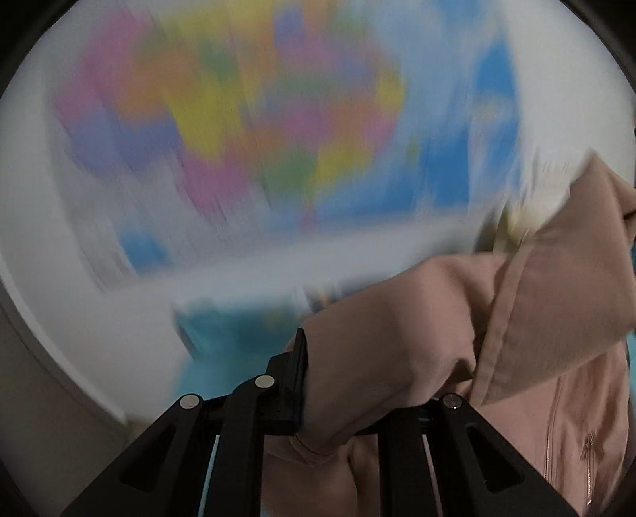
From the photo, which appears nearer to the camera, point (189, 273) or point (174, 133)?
point (174, 133)

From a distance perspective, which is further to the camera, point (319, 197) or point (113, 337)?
point (113, 337)

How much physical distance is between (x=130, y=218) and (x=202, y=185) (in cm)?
16.9

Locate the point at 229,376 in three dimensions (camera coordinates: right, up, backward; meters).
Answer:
(-0.142, -0.163, -0.347)

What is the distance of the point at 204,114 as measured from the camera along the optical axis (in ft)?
0.87

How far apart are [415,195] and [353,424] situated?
360mm

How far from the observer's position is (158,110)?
0.807 feet

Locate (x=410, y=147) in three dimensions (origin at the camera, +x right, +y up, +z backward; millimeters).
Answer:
(136, 187, -308)

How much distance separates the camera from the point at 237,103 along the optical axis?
26.2 centimetres

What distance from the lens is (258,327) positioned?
441 mm

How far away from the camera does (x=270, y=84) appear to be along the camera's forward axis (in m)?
0.25

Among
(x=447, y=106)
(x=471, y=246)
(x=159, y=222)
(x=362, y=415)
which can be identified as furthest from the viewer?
(x=471, y=246)

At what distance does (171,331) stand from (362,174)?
0.52 metres

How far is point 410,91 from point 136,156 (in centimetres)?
43.4

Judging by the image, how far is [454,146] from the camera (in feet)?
1.00

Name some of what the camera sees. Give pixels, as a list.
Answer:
- pink zip-up jacket [496,338]

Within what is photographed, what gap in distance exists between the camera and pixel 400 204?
358 millimetres

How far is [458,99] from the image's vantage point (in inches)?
10.19
